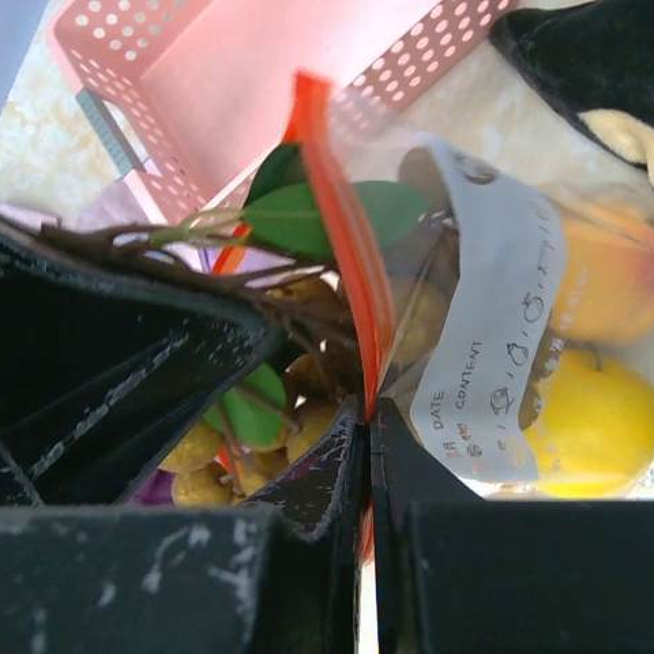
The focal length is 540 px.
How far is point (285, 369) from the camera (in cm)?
18.0
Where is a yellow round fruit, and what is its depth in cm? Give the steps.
Pixel: (199, 446)
Edge pixels: (176, 473), (214, 430)
Span in the image = √((214 − 176)² + (473 − 430)²) = 57 px
Real span ≈ 2.0 cm
Distance = focal length × real span / span in the image = 540 × 2.0 / 57 = 18.9 cm
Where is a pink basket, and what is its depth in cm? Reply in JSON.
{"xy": [196, 71], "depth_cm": 44.7}
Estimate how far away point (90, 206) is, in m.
0.450
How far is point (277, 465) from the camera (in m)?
0.180
